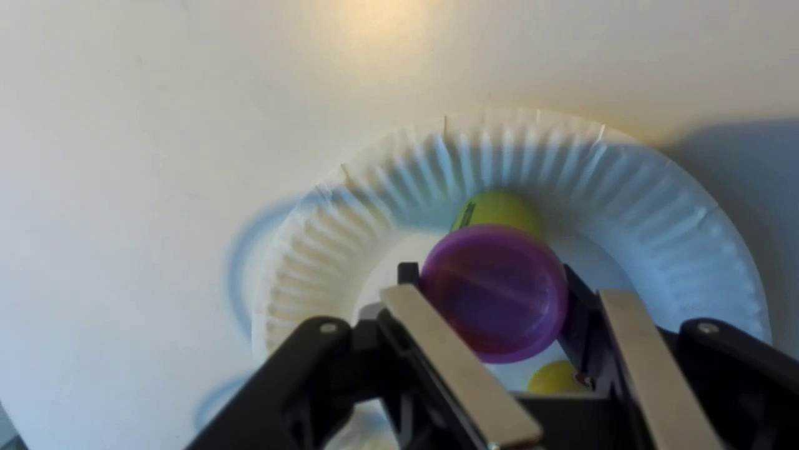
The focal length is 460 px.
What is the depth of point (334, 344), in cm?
10.5
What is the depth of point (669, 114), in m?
0.179
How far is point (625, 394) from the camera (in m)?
0.098
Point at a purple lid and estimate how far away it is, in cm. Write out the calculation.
Position in the image: (496, 293)
Endpoints: (452, 232), (550, 343)
Span in pixels = √((550 − 452)² + (343 − 232)²) = 148 px
True span ≈ 4.8 cm
Depth = focal length × true span / span in pixels = 460 × 4.8 / 148 = 14.9 cm
